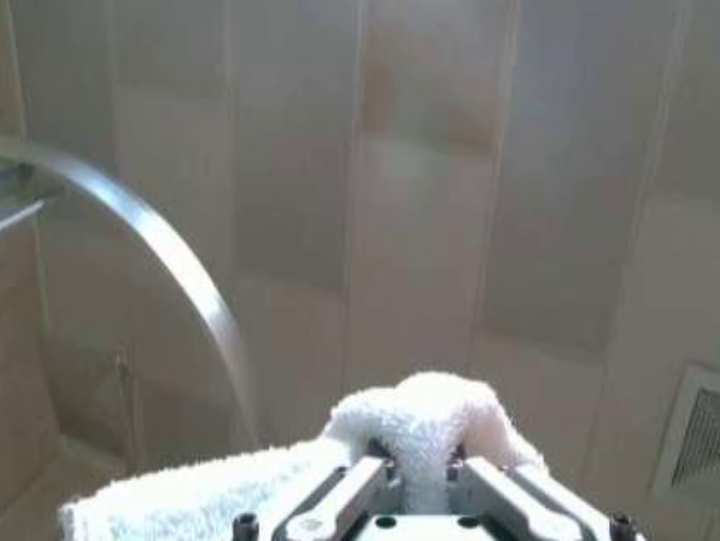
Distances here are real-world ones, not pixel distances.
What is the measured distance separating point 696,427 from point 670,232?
1.131 feet

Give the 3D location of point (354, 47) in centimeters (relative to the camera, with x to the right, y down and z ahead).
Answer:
(-1.2, -35.7, 120.2)

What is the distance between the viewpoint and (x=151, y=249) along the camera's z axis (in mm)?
961

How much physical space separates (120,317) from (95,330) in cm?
8.3

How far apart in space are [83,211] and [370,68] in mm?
810

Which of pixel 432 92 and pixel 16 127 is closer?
pixel 432 92

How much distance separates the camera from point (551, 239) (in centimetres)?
118.4

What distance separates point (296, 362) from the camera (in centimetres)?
145.2

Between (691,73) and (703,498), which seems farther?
(703,498)

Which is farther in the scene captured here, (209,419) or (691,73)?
(209,419)

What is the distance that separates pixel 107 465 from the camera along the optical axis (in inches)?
64.98

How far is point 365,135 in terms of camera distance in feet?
4.084

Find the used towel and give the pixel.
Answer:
[423, 441]

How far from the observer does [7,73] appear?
1.450 m

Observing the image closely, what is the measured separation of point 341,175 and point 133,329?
0.699 meters

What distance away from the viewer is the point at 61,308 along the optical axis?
5.282 ft

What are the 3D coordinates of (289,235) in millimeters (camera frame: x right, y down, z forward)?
(-171, -63, 1365)

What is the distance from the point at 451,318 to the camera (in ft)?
4.258
